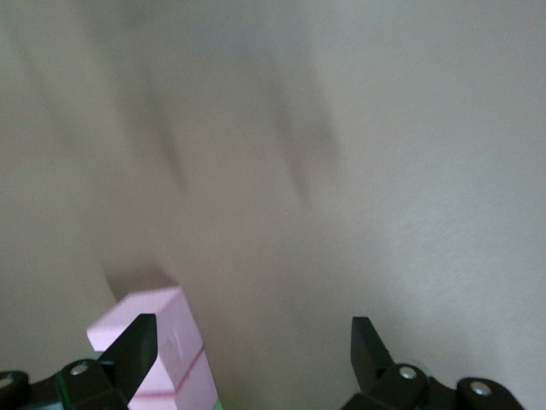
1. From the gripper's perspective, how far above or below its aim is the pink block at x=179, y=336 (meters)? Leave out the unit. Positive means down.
0.060
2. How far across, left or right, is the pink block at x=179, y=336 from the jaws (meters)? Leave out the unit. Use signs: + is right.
-0.074
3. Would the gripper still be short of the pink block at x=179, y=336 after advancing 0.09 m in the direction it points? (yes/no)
yes
